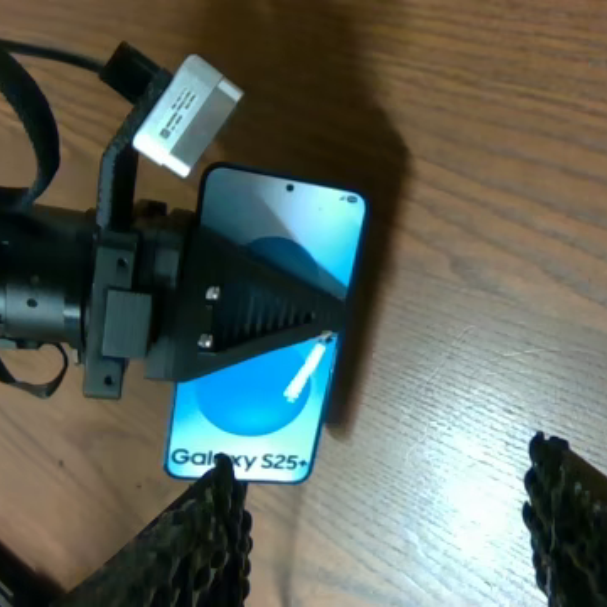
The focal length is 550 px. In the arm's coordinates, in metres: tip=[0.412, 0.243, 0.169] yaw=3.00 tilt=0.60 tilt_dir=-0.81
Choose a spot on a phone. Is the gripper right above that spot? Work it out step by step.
Phone: at (247, 413)
Going straight down, the gripper lands at: (551, 354)
Offset right in the picture ~ -0.132 m
Offset up in the picture ~ -0.032 m
Picture right, in the arm's axes = (cos(yaw), sin(yaw)) = (cos(3.00), sin(3.00)) = (-0.990, 0.141)
Picture up, in the arm's axes = (-sin(yaw), cos(yaw)) = (-0.141, -0.990)
Move = offset right * picture right + offset up * picture up = -0.132 * (-0.990, 0.141) + (-0.032) * (-0.141, -0.990) = (0.135, 0.013) m
Goal = tip + move = (0.412, 0.243) + (0.135, 0.013) = (0.547, 0.256) m
Length of the move = sqrt(0.135**2 + 0.013**2) = 0.136 m
Lined up (within 0.02 m)? 0.136 >= 0.02, so no
